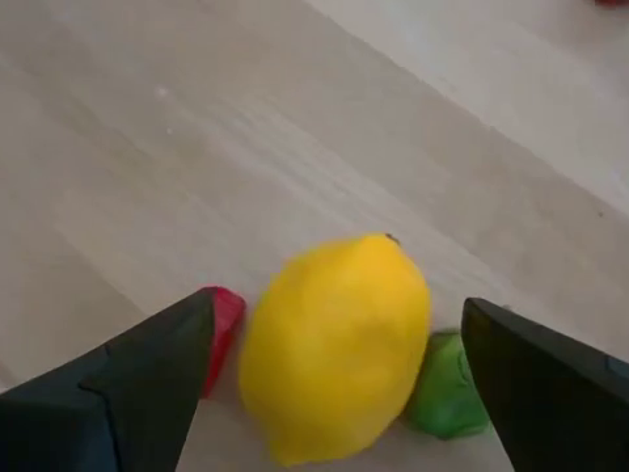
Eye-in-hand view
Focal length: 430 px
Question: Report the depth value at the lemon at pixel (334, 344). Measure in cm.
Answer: The depth is 11.1 cm.

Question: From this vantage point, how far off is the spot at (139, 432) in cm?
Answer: Somewhere near 6.6 cm.

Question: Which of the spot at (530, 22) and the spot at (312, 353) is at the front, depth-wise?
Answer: The closer one is the spot at (312, 353).

